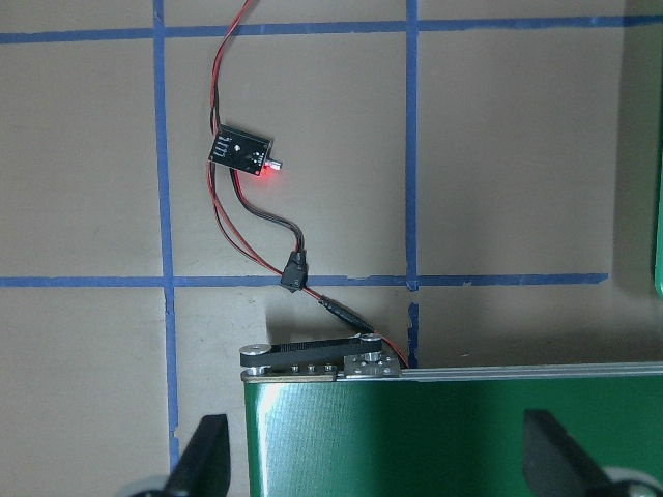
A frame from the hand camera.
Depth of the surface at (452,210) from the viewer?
46.0 cm.
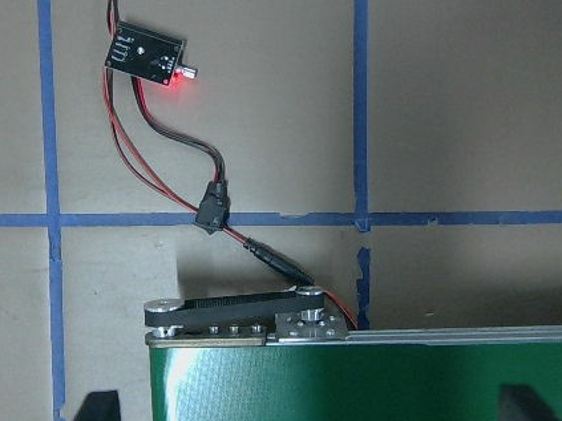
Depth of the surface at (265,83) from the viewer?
46.2 cm.
